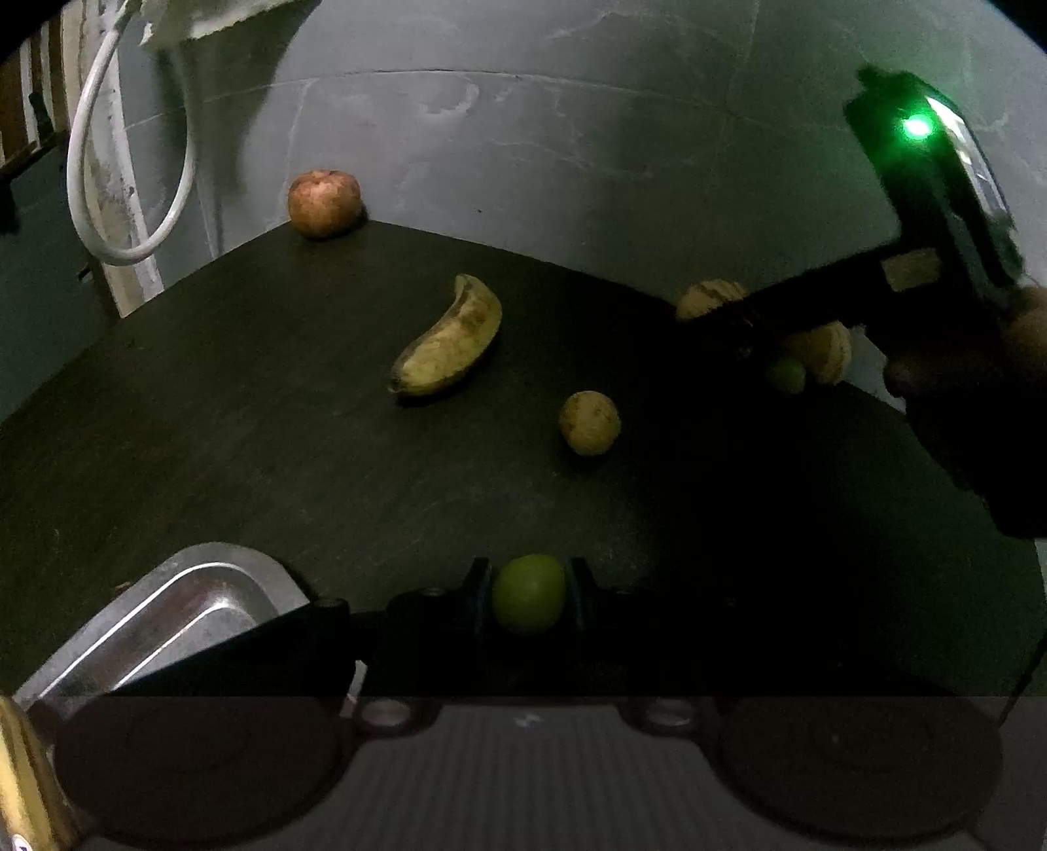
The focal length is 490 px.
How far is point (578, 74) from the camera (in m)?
0.24
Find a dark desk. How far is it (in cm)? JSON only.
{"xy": [262, 419], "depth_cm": 21.7}
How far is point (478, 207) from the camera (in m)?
0.35
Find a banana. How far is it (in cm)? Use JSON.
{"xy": [449, 338], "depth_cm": 22.4}
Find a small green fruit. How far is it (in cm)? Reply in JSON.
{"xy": [529, 601], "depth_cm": 14.5}
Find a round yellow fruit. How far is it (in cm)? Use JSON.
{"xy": [589, 423], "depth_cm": 20.3}
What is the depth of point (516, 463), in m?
0.21
